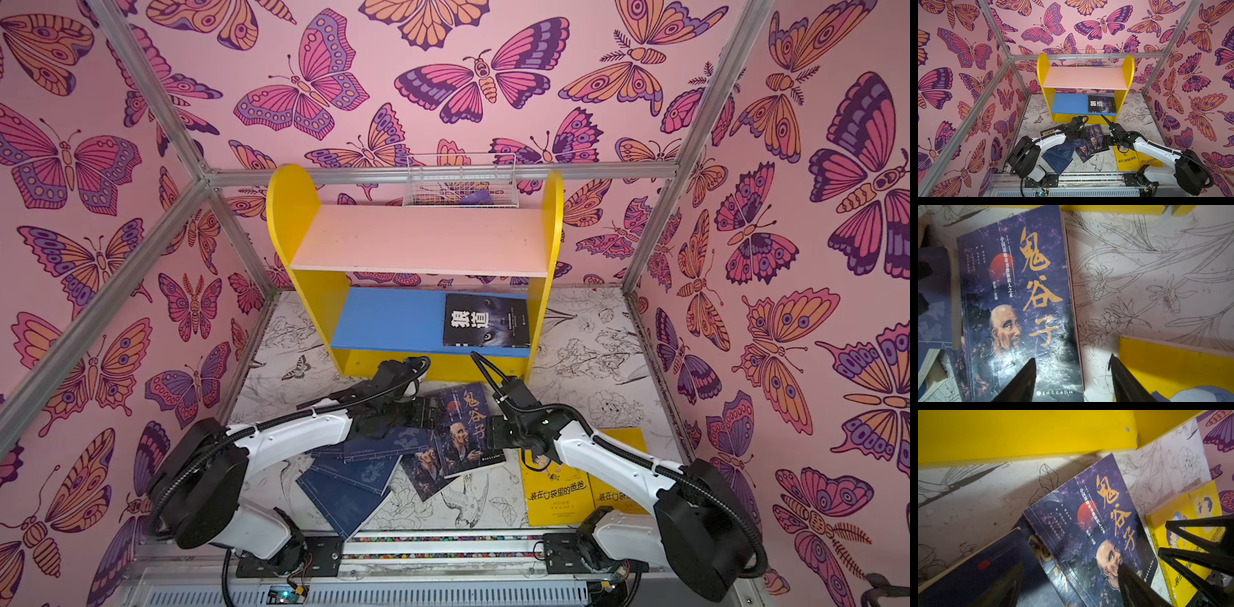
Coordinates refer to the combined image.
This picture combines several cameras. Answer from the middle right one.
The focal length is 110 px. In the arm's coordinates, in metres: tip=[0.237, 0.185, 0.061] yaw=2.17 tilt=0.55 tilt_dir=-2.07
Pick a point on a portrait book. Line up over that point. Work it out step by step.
Portrait book: at (1013, 300)
Going straight down, the gripper lands at: (1078, 350)
Offset right in the picture ≈ -0.078 m
Offset up in the picture ≈ 0.052 m
Picture right, in the arm's axes = (cos(yaw), sin(yaw)) = (cos(2.17), sin(2.17)) = (-0.564, 0.826)
Picture up, in the arm's axes = (-sin(yaw), cos(yaw)) = (-0.826, -0.564)
Move = offset right × picture right + offset up × picture up = -0.078 × (-0.564, 0.826) + 0.052 × (-0.826, -0.564) = (0.001, -0.094) m
Goal = tip + move = (0.237, 0.185) + (0.001, -0.094) = (0.238, 0.091) m
Distance to move = √(0.001² + (-0.094)²) = 0.094 m
Lined up before the move (within 0.02 m)? 0.094 ≥ 0.02, so no
